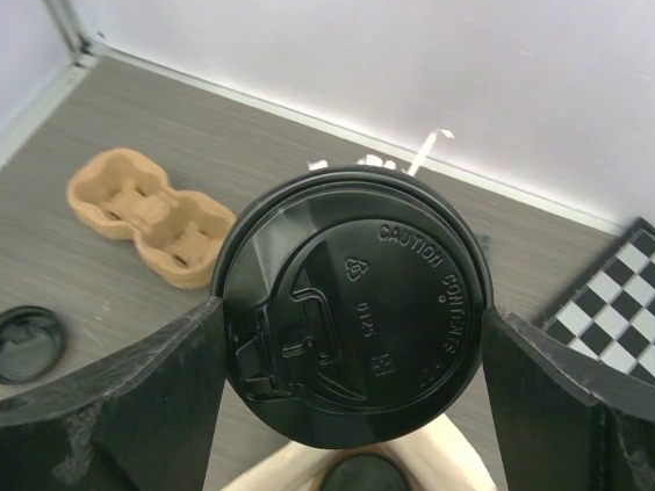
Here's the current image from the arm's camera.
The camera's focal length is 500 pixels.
Next: depth of pixel x=94, y=238 minus depth of pixel x=292, y=363.
1: 0.95 m
2: 0.54 m
3: 0.30 m
4: 0.17 m
2: 0.54 m
Next: depth of pixel x=438, y=478 minus depth of pixel x=345, y=252.
1: 0.13 m
2: 0.28 m
3: 0.42 m
4: 0.19 m
4: 0.19 m
What is the depth value of pixel x=553, y=219?
1: 0.72 m
2: 0.42 m
1: 0.72 m
Could you tell me how far apart pixel x=553, y=219 and pixel x=324, y=12 really are?
1: 0.43 m
2: 0.13 m
3: 0.20 m
4: 0.29 m
1: 0.43 m
Work out how far pixel x=324, y=12 is from the camera's viewpoint.
1: 0.64 m
2: 1.33 m
3: 2.77 m
4: 5.77 m
1: 0.64 m
